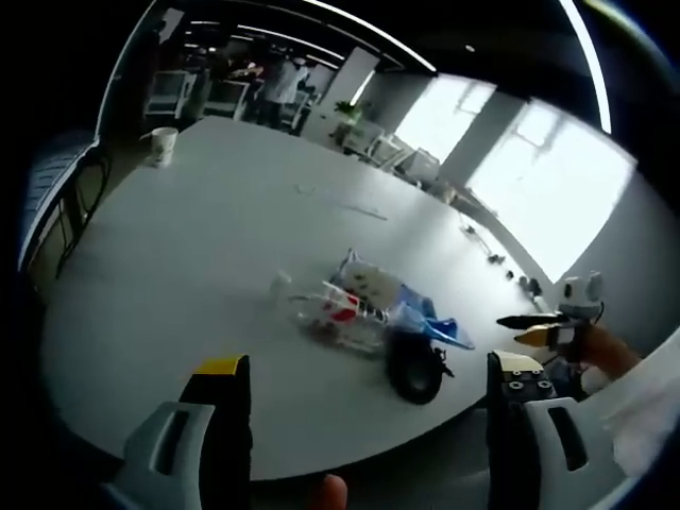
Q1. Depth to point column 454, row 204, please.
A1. Its depth is about 238.5cm.

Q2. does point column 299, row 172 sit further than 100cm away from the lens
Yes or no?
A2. No.

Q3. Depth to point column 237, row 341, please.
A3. Somewhere near 22.2cm.

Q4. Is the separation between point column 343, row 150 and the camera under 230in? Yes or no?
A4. Yes.

